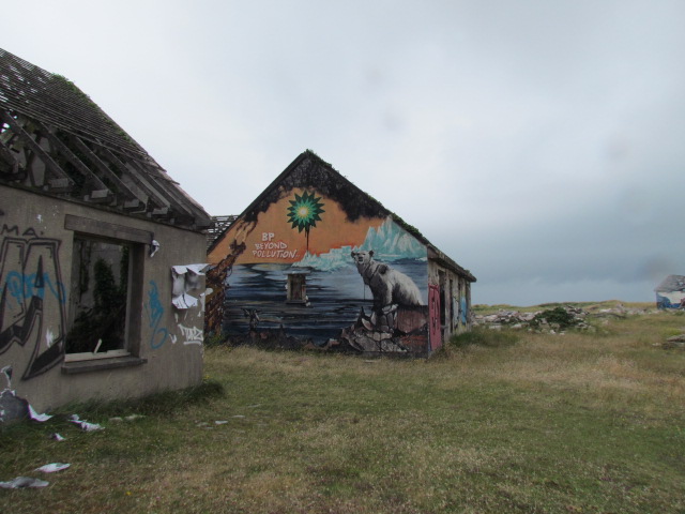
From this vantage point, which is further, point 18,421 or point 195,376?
point 195,376

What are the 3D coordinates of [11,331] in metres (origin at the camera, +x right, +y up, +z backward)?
(-3.82, -0.86, -5.47)

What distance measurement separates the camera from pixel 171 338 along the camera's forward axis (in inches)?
307

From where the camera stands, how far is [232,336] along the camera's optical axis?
16750mm

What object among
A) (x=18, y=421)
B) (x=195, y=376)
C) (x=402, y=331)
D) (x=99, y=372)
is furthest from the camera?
(x=402, y=331)

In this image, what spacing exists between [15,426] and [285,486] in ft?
10.8

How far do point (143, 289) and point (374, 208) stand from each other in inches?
374

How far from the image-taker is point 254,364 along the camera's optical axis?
12594 mm

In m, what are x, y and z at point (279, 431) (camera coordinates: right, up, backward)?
(-0.84, -2.33, -6.35)

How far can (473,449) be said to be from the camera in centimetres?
558

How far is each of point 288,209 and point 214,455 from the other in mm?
12100

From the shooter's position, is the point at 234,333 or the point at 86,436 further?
the point at 234,333

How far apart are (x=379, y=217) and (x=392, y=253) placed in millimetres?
1249

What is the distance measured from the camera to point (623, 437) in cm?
645

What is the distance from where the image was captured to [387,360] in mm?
14281

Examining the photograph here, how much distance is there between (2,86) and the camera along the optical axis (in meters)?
6.45

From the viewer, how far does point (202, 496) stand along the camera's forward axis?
159 inches

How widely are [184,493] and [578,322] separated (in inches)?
1059

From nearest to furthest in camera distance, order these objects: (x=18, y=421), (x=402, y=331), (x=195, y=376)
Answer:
(x=18, y=421)
(x=195, y=376)
(x=402, y=331)

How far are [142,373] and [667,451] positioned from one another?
7.22m

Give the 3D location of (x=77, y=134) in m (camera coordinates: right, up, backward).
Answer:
(-4.05, 1.87, -7.25)

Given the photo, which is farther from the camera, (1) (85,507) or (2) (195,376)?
(2) (195,376)

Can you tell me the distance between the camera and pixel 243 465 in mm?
4859
